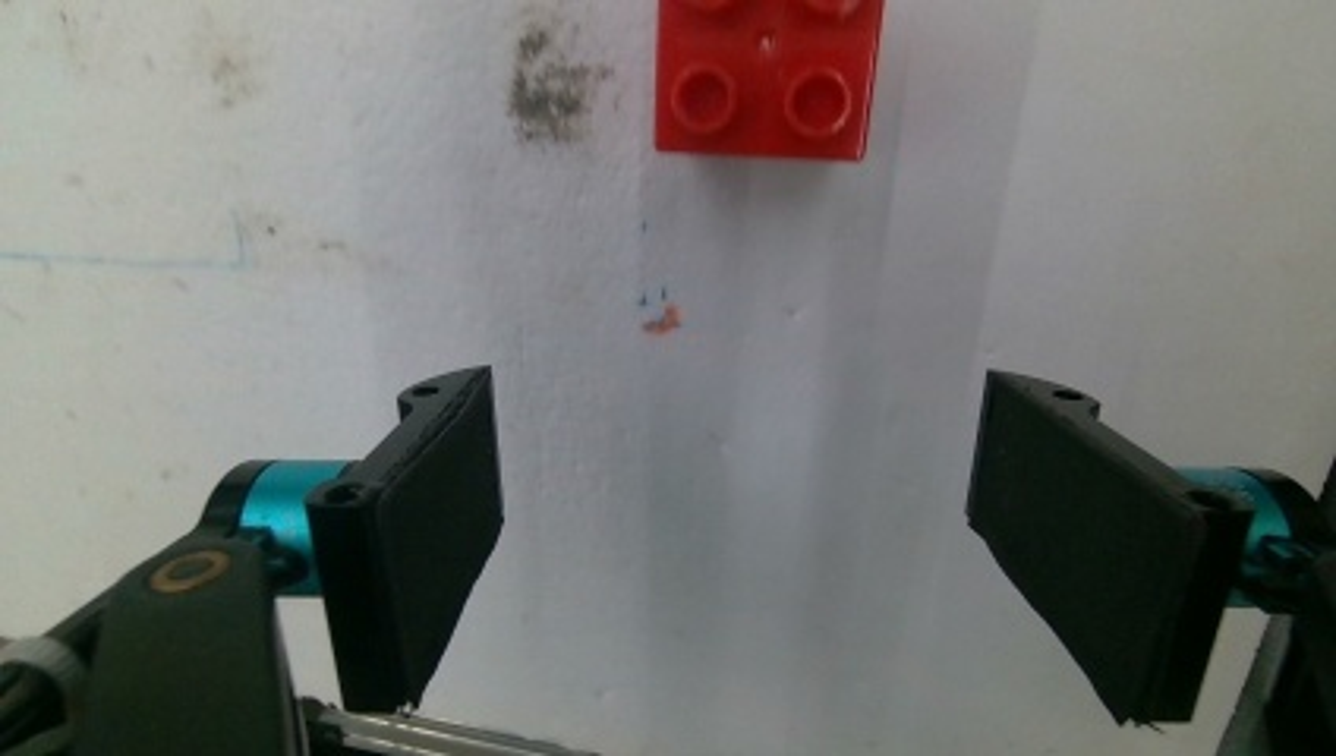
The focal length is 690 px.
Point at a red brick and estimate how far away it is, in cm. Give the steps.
Position in the image: (767, 77)
Opposite edges: (656, 80), (871, 80)
Size in the image = 871 − 656 = 215 px
True size ≈ 3.1 cm
Distance = focal length × true size ÷ size in the image = 690 × 3.1 ÷ 215 = 9.9 cm
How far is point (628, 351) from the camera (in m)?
0.159
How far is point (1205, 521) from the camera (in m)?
0.064
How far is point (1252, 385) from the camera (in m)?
0.140
